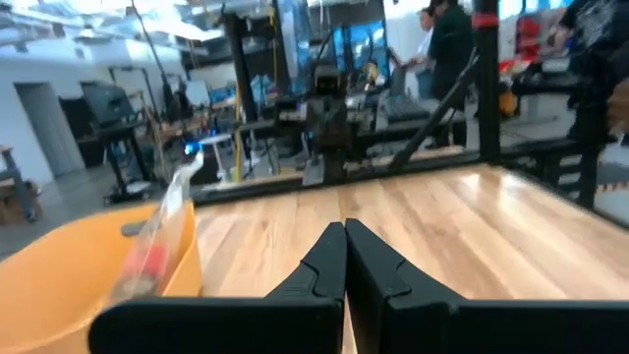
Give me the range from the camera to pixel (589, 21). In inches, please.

about 27.9in

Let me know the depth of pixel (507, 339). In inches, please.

about 1.4in

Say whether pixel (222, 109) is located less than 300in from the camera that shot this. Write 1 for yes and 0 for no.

1

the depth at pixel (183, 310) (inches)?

about 1.4in

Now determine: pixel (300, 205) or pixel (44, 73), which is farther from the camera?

pixel (44, 73)

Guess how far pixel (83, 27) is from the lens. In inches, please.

about 180.8in

